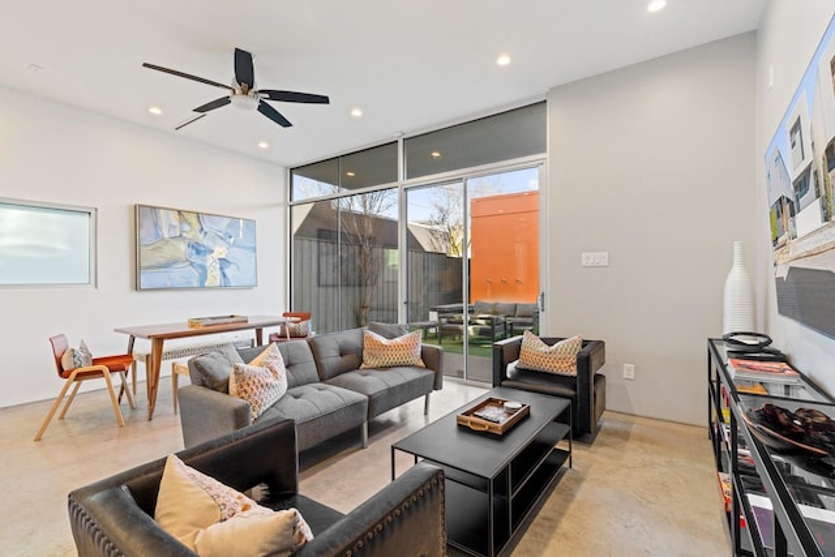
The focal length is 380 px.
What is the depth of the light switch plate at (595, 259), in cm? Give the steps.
Edges: (581, 259), (609, 259)
Real size ≈ 27.1 cm
Apparent size = 609 − 581 = 28 px
Distance from the camera = focal length × real size / apparent size = 380 × 27.1 / 28 = 367.8 cm
